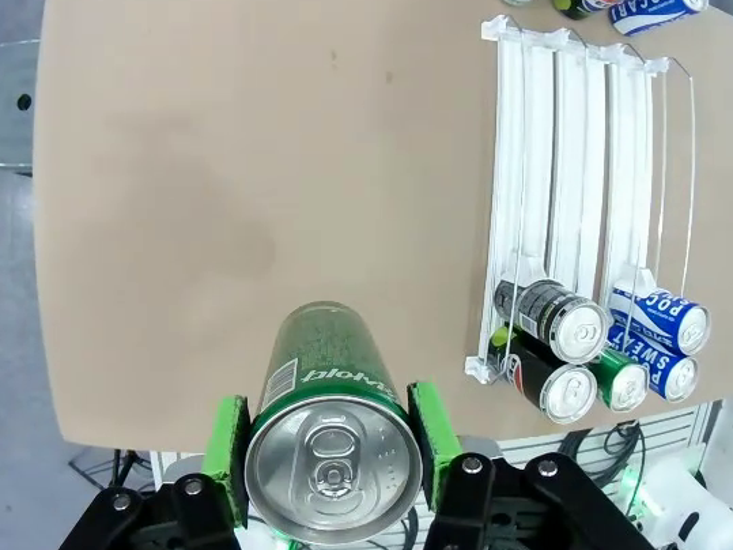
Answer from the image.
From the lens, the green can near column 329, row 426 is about 12.1 cm away.
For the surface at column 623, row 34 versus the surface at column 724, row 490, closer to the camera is the surface at column 623, row 34.
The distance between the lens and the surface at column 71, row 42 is 40.1 cm.
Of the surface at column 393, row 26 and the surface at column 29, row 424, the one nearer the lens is the surface at column 393, row 26.
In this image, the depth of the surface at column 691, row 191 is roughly 55.0 cm.
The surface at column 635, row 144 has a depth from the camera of 51.7 cm.
